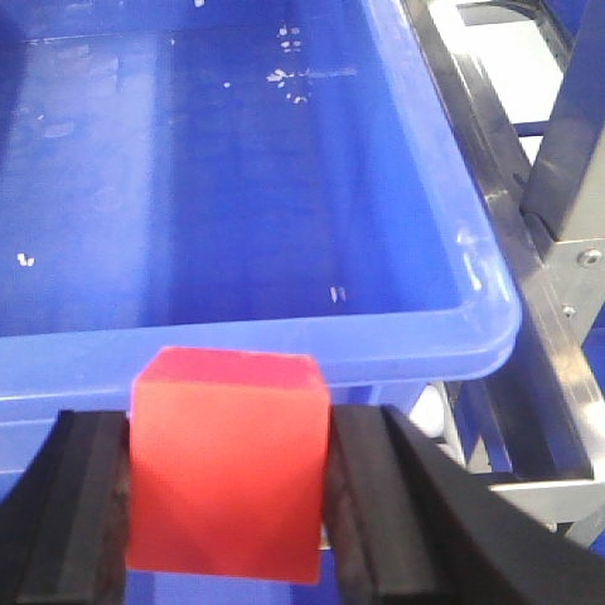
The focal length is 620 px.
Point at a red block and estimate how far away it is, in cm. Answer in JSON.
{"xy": [230, 425], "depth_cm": 10.1}
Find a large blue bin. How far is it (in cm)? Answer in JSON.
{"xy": [72, 188], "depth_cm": 47.4}
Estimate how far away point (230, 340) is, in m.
0.19
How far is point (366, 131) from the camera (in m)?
0.31
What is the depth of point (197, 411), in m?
0.10
